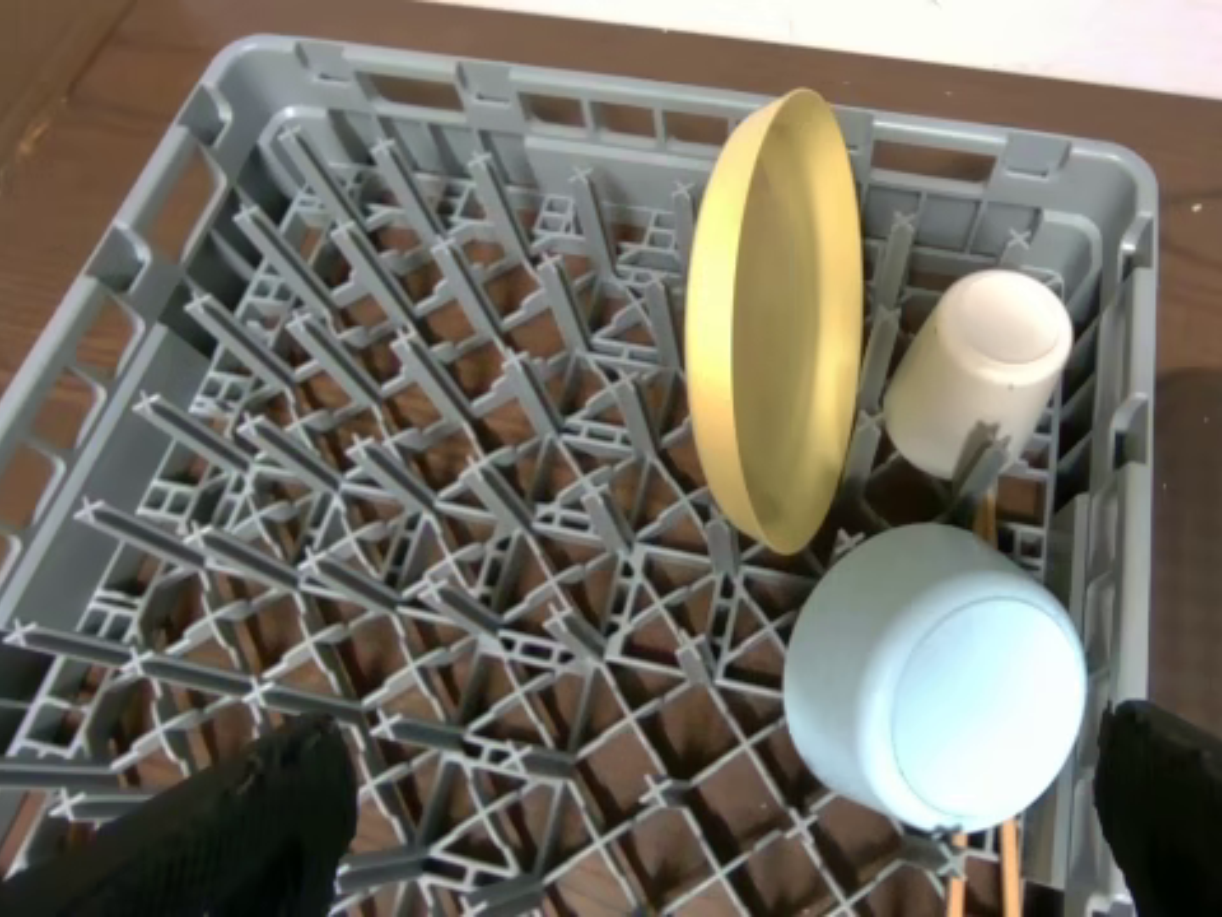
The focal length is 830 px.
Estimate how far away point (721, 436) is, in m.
0.28
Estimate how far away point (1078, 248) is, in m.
0.43
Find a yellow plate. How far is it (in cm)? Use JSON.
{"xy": [772, 291], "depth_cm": 37.3}
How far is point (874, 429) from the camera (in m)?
0.41
